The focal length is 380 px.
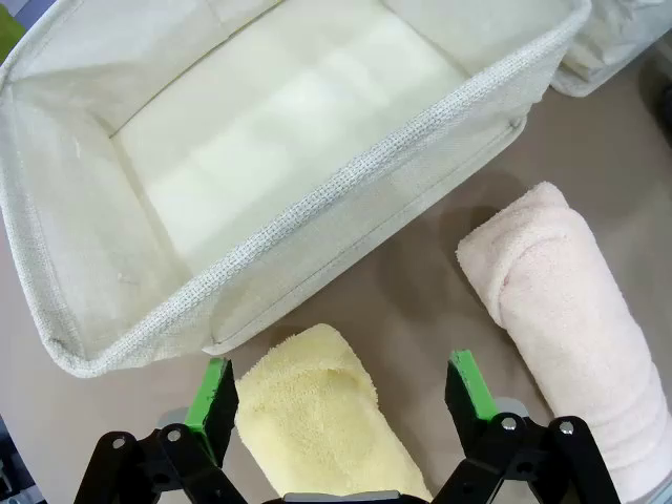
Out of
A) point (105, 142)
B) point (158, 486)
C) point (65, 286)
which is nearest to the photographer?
point (158, 486)

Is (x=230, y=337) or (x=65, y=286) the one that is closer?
(x=65, y=286)

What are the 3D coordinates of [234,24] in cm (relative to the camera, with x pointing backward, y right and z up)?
(-25.2, -7.8, 18.2)

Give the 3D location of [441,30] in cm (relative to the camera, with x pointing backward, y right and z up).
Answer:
(-22.0, 7.3, 15.4)

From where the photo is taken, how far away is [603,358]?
0.494 ft

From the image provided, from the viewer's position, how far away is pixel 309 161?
247mm

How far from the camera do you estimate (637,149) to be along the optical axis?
220mm

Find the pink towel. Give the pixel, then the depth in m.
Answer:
(572, 305), 0.154 m

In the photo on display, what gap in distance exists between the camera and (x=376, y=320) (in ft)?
0.774

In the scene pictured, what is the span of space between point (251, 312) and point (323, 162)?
10.9 cm

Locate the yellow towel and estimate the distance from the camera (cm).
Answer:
[320,415], 17.2 cm

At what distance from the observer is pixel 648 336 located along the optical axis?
0.206 m

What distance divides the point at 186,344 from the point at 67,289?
0.064 meters

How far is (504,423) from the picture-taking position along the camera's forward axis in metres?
0.092

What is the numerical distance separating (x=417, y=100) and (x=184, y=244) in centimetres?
18.9

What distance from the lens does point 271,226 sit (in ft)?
0.369

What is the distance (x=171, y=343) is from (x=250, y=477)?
0.485 ft

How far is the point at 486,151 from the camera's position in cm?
22.7

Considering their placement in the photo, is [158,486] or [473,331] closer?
[158,486]
